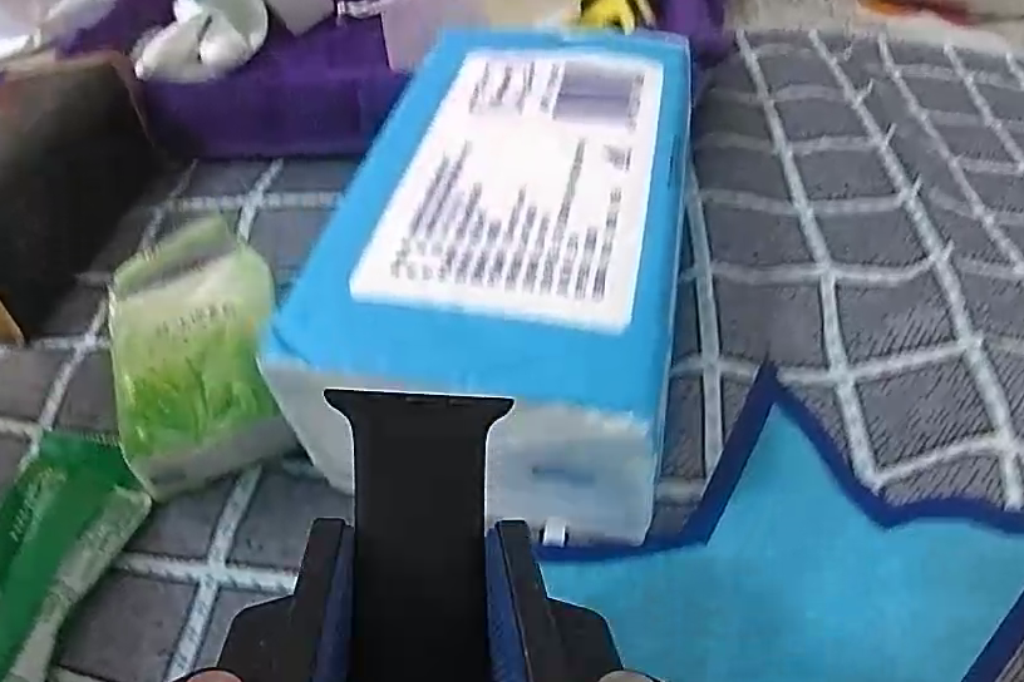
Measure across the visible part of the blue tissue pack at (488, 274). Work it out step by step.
Real size ~ 8.7 cm
Endpoints: (308, 259), (676, 291)
Size in pixels = sqrt((676 - 308)**2 + (291 - 259)**2) = 369 px
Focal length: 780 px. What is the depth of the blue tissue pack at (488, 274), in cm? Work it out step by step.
Distance = focal length * real size / size in pixels = 780 * 8.7 / 369 = 18.4 cm
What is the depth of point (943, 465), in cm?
16.8
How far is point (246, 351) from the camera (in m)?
0.215
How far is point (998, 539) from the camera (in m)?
0.150
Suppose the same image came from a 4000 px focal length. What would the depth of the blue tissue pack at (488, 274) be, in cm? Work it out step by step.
Distance = focal length * real size / size in pixels = 4000 * 8.7 / 369 = 94.3 cm
